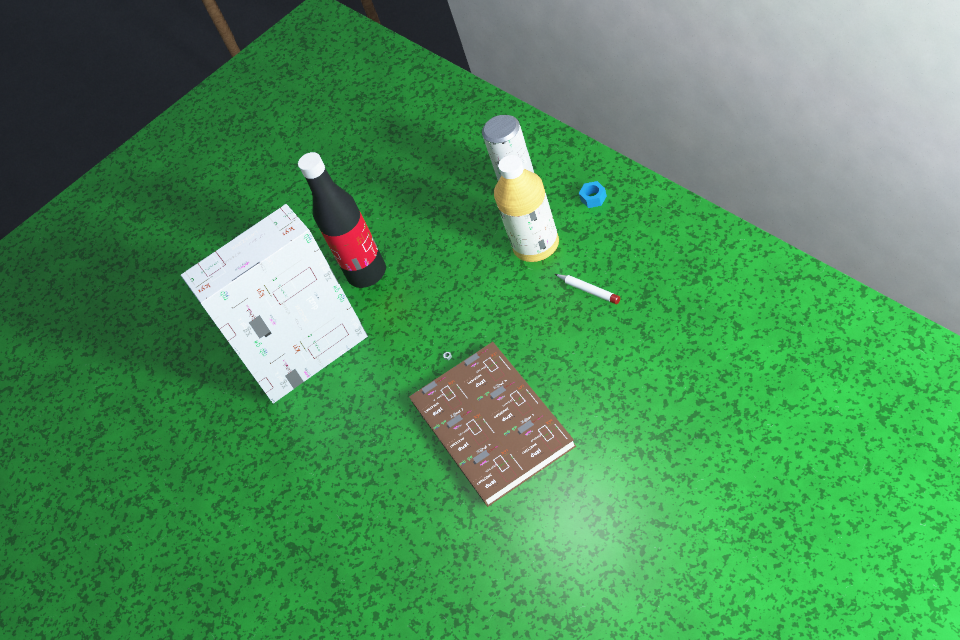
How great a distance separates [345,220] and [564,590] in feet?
1.867

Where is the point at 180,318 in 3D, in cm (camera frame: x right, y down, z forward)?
(-44.0, -0.2, 171.4)

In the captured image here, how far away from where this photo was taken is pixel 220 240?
1791mm

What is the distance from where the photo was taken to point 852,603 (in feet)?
4.040

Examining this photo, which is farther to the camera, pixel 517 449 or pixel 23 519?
pixel 23 519

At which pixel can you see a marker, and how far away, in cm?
(590, 288), 154.8 cm

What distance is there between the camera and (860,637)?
1209 mm

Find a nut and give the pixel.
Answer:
[590,190]

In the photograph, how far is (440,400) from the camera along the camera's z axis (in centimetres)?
149.4

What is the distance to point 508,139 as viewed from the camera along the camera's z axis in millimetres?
1579

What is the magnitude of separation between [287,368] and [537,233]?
38.0 centimetres

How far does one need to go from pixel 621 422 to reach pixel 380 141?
0.662 meters

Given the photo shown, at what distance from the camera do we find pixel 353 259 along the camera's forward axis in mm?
1612

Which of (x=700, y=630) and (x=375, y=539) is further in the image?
(x=375, y=539)

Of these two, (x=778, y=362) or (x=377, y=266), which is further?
(x=377, y=266)

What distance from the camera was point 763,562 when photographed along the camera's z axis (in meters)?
1.281

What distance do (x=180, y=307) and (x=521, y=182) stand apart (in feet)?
1.850

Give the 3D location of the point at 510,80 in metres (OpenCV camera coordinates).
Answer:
(0.063, -0.493, 2.402)

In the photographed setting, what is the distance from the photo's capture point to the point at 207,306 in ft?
4.620
